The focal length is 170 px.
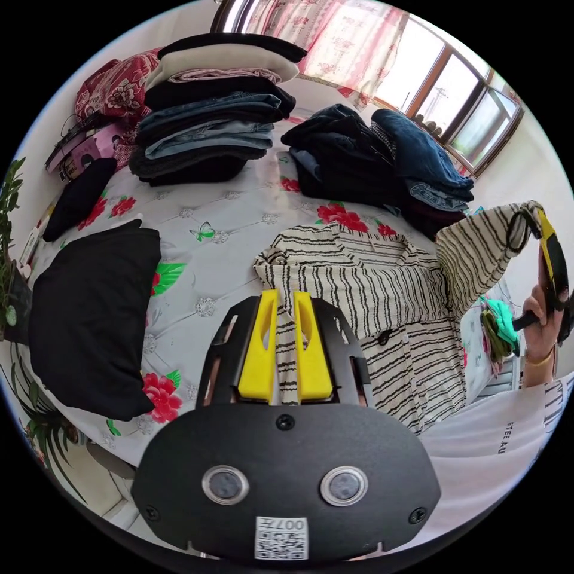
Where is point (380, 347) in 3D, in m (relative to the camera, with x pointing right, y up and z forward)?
(0.185, -0.111, 0.298)

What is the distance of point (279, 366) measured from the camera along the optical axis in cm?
25.1

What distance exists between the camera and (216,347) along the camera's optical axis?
7.6cm

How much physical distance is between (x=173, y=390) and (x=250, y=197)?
1.494 feet

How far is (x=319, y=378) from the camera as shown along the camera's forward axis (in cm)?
6.6

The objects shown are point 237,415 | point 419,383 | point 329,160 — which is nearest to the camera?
point 237,415

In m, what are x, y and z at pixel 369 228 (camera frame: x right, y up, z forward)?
(0.238, 0.188, 0.442)

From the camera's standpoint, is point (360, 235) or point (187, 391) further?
point (360, 235)

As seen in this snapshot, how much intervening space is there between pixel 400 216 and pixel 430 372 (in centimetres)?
54.7

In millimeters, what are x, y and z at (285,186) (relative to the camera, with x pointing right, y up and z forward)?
(-9, 309, 440)

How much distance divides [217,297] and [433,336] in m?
0.53

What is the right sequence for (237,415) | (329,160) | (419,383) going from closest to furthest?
(237,415)
(419,383)
(329,160)

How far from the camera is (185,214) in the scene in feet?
1.08

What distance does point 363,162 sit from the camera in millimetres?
359

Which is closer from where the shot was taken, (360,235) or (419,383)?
(419,383)

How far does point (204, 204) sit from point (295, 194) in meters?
0.25

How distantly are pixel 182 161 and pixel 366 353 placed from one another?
606 mm

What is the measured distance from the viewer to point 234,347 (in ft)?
0.25

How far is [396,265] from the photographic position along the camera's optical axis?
15.94 inches

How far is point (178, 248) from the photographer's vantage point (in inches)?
11.58

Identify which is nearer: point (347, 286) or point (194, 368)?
point (194, 368)

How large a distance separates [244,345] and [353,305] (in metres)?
0.27

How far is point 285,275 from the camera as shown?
0.30 meters
